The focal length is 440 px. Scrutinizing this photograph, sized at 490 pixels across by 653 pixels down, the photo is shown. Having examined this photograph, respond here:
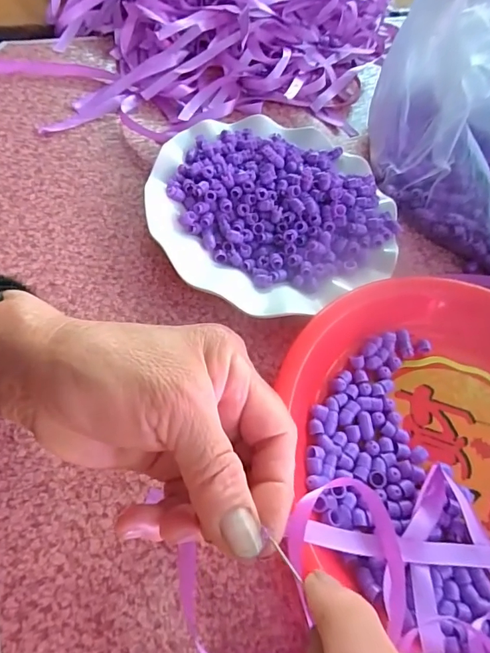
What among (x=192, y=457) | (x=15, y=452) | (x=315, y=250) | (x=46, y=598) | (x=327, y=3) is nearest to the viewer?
(x=192, y=457)

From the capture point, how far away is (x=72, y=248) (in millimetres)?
299

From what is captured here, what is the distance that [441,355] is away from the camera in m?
0.311

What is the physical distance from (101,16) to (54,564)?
479 millimetres

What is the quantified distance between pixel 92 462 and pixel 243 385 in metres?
0.073

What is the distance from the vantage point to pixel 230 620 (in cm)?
22.5

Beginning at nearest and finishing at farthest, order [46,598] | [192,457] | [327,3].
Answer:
[192,457], [46,598], [327,3]

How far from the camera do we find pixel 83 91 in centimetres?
37.5

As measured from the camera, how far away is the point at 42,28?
400 millimetres

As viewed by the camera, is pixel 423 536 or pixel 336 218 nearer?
pixel 423 536

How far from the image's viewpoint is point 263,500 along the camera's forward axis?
0.183 m

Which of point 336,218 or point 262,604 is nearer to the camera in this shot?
point 262,604

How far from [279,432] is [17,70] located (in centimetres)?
39.1

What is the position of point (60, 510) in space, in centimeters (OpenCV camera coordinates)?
(-9.5, 9.4, 22.9)

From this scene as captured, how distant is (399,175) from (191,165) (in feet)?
0.552

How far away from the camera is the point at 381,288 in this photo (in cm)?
30.1

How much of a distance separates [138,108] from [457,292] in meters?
0.301

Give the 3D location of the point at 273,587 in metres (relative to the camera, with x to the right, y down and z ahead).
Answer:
(0.014, 0.130, 0.235)

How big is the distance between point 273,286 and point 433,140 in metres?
0.170

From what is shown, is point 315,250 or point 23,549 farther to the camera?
point 315,250

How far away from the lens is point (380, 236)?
326 millimetres

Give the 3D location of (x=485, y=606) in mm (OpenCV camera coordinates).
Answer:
(119, 138, 241)

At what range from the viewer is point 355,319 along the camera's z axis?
29.3 centimetres
